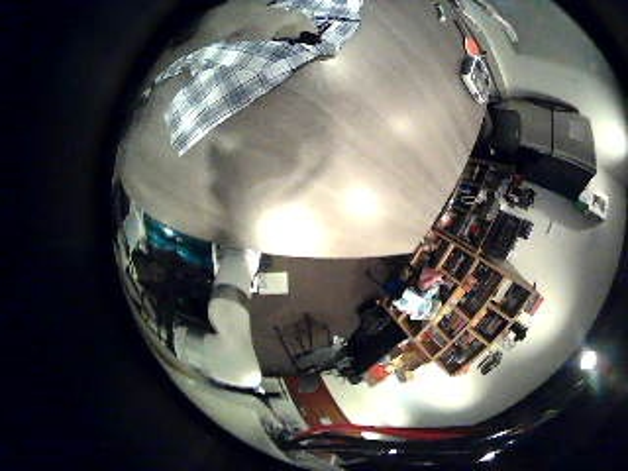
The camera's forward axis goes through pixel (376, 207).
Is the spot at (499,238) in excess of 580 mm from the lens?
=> yes
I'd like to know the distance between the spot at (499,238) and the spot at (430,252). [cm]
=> 95.5 cm
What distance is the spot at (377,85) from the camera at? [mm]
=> 260 mm
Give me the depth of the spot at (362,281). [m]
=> 1.679 m
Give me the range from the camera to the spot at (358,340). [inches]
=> 75.8 in
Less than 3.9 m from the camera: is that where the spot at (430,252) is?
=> yes
